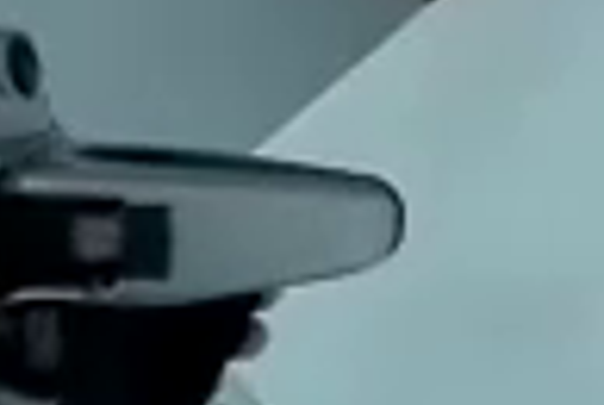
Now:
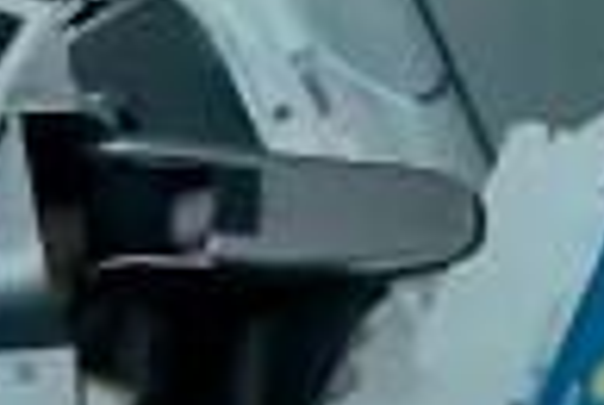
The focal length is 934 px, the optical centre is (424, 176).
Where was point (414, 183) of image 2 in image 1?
moved
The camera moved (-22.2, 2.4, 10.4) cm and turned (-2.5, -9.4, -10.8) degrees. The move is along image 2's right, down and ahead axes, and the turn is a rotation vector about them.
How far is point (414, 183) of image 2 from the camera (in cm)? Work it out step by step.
In image 1: it moved, so can't triangulate
Depth by eye ≈ 26.4 cm
